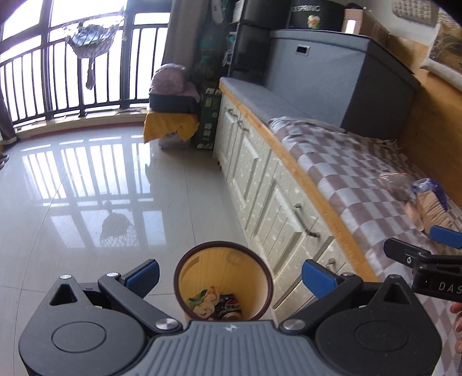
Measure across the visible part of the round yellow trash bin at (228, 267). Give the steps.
True span ≈ 24.4 cm
Edge pixels: (173, 280), (272, 280)
Span in pixels = 272 - 173 = 99 px
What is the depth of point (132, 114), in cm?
161.6
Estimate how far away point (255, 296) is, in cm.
58.8
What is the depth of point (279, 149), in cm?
53.5
